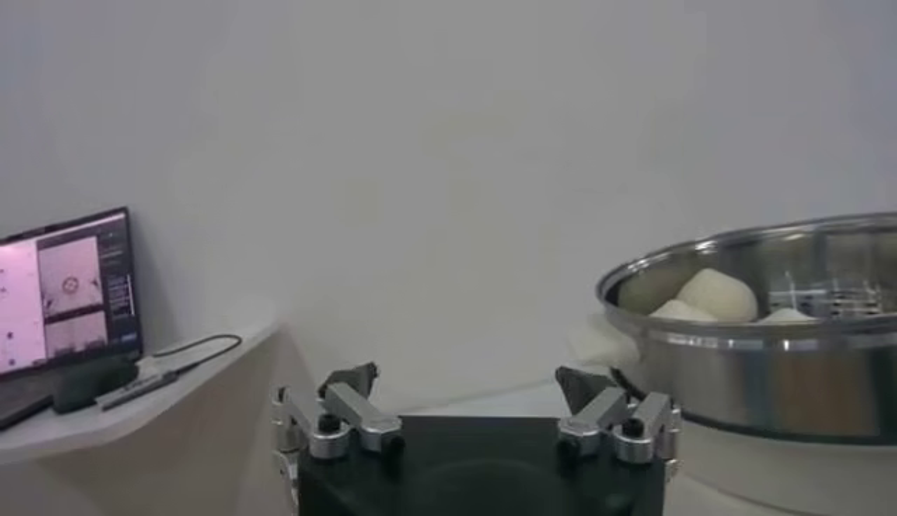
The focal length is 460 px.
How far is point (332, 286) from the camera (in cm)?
77.4
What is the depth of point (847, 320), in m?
0.242
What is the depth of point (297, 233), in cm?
77.2
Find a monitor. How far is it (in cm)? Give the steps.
Location: (70, 320)
Edges: (56, 225), (71, 361)
Span in pixels = √((71 − 56)² + (361 − 225)²) = 137 px
True span ≈ 24.2 cm
Distance from the camera = focal length × true span / span in pixels = 460 × 24.2 / 137 = 81.3 cm
